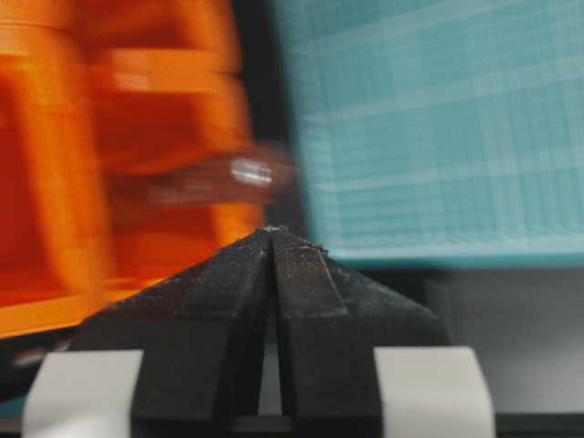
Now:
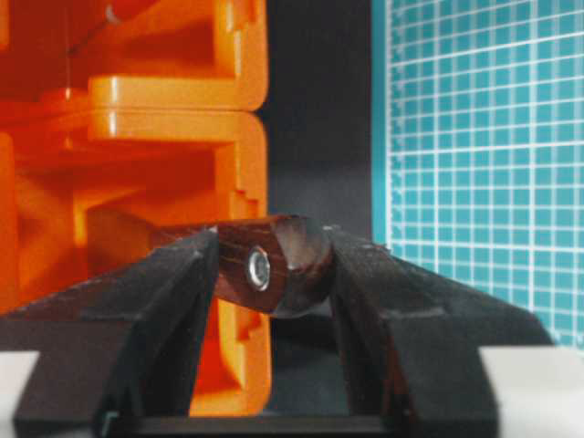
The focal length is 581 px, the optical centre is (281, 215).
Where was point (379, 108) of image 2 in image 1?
[302, 85]
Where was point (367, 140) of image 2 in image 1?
[295, 111]
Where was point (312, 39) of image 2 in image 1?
[244, 38]
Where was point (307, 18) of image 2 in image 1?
[239, 22]
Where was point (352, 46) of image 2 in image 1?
[277, 41]
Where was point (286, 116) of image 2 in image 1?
hidden
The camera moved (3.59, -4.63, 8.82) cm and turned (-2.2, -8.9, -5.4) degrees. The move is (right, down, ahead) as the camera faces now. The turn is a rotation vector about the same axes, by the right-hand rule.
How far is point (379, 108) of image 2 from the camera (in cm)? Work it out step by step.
In image 1: (302, 85)
Lens distortion: small
Corrected for the turn = (302, 85) rotated by (2.2, 8.9, 5.4) degrees = (408, 66)
Parallax in y = 66 - 108 = -42 px
Pixels from centre = 66 - 215 = -149 px
Depth = (focal length * move down - pixels from centre * move ahead) / parallax = (581 * (-4.63) - (-149) * 8.82) / (-42) = (-2690.03 - (-1314.18)) / (-42) = -1375.85 / (-42) = 32.8 cm
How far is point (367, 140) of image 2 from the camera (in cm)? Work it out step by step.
In image 1: (295, 111)
Lens distortion: small
Corrected for the turn = (295, 111) rotated by (2.2, 8.9, 5.4) degrees = (398, 92)
Parallax in y = 92 - 140 = -48 px
Pixels from centre = 92 - 215 = -123 px
Depth = (focal length * move down - pixels from centre * move ahead) / parallax = (581 * (-4.63) - (-123) * 8.82) / (-48) = (-2690.03 - (-1084.86)) / (-48) = -1605.17 / (-48) = 33.4 cm
